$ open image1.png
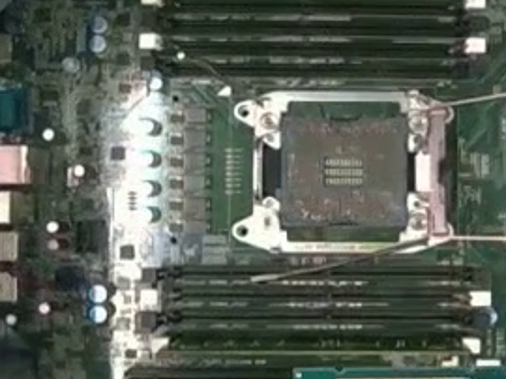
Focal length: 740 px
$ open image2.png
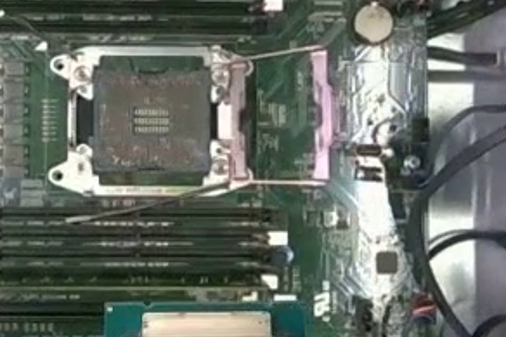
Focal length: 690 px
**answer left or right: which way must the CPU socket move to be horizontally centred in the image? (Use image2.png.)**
right

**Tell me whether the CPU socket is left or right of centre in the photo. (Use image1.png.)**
right

